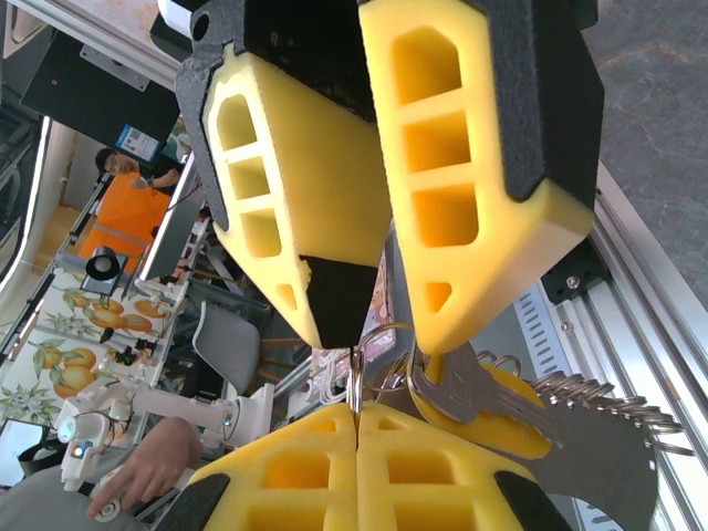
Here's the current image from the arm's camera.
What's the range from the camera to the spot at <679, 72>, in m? 0.470
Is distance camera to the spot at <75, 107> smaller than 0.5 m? nope
